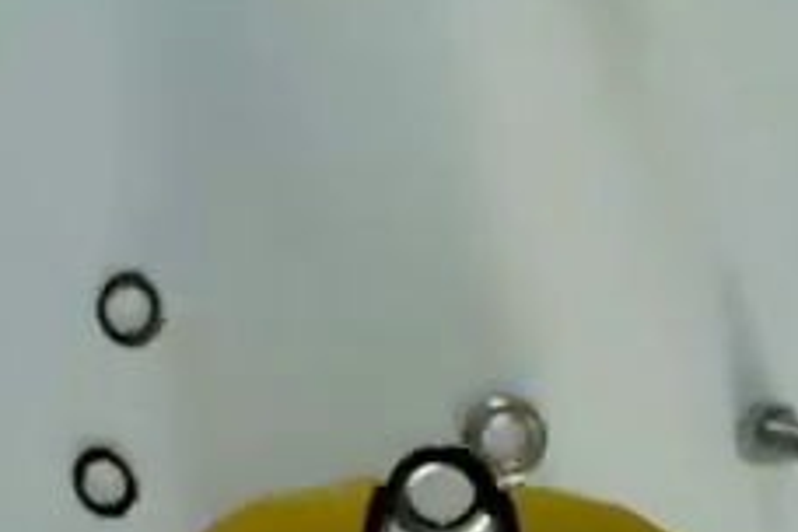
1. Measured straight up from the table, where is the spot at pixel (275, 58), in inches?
0.0 inches.
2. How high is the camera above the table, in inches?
6.8 inches.
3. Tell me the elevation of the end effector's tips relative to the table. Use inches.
1.4 inches.
